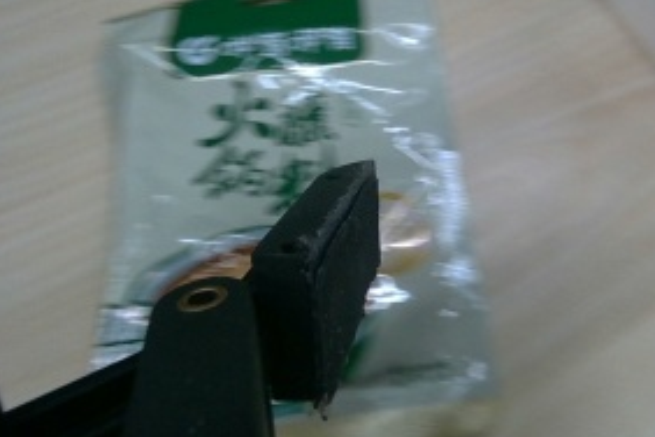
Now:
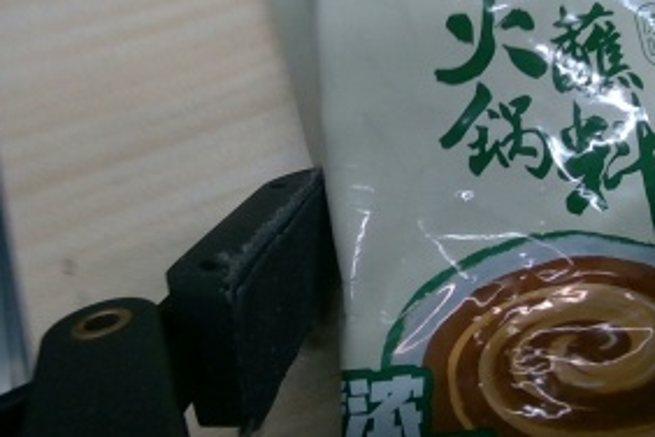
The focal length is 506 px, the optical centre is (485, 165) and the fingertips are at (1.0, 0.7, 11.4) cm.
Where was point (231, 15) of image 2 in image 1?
[85, 115]
